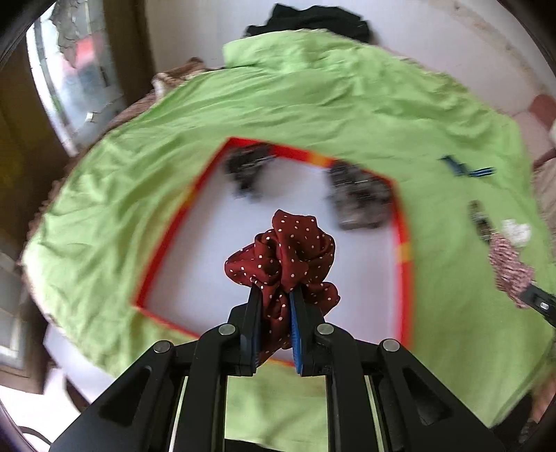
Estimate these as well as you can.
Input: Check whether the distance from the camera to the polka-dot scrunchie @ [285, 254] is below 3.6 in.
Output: No.
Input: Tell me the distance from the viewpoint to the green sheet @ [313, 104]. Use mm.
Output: Roughly 432 mm.
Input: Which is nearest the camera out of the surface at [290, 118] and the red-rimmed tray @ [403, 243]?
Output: The red-rimmed tray @ [403, 243].
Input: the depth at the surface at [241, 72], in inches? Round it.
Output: Roughly 17 in.
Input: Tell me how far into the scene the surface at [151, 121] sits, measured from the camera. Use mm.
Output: Roughly 364 mm.
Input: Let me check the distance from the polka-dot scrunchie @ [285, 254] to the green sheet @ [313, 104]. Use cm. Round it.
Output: Roughly 45 cm.
